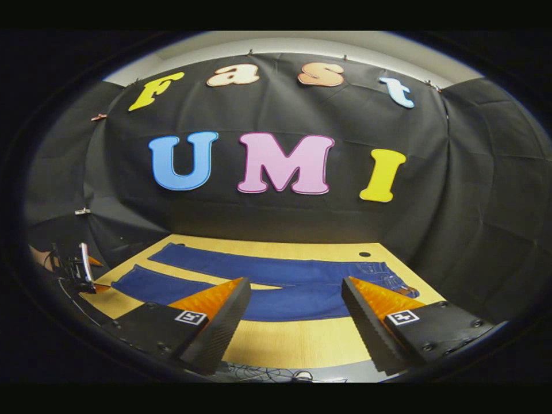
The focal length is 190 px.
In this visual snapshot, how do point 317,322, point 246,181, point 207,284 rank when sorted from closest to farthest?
point 317,322 → point 207,284 → point 246,181

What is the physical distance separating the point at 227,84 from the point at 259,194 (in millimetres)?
532

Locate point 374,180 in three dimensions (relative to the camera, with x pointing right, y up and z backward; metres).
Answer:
(0.407, 0.127, -0.676)

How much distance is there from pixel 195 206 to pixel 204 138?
0.325 meters

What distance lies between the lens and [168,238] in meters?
0.762

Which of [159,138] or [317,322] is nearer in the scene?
[317,322]

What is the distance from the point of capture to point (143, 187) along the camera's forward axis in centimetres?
66.5

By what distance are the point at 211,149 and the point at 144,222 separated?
1.733 ft

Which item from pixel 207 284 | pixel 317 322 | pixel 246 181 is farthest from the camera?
pixel 246 181

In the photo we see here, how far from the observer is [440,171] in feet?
2.031

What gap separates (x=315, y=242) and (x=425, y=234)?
0.627 meters

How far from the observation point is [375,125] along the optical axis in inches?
23.07

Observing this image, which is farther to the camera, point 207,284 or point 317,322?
point 207,284

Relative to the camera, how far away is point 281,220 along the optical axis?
76.7 centimetres

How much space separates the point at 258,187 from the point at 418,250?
3.083 ft

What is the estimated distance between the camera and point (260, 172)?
2.237 ft

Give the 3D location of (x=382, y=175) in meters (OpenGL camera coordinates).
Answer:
(0.443, 0.157, -0.664)

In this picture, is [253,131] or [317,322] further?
[253,131]

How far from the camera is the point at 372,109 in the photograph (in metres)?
0.561

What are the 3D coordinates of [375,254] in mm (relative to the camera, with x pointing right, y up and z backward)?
(449, -247, -723)

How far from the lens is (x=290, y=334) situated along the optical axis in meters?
0.300

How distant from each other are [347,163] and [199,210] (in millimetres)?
649

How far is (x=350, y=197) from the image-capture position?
715mm
